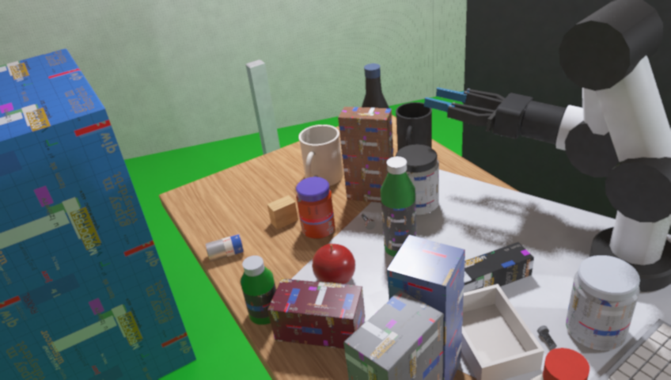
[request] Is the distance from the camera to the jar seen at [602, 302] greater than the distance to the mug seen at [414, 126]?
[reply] Nope
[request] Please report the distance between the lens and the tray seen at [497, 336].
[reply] 81.6 cm
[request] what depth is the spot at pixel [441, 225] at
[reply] 103.4 cm
